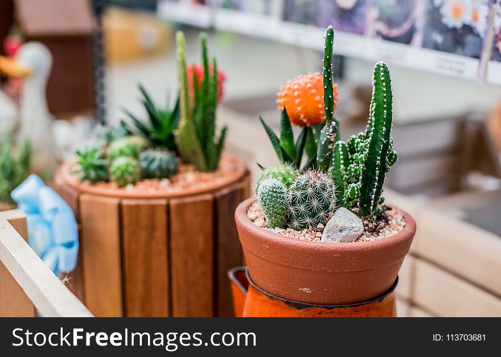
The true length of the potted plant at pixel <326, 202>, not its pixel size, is 27cm.
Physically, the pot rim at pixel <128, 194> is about 23cm in length.
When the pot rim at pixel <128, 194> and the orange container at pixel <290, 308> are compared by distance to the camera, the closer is the orange container.
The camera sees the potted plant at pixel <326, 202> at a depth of 90cm.
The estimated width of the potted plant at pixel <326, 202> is 16cm.
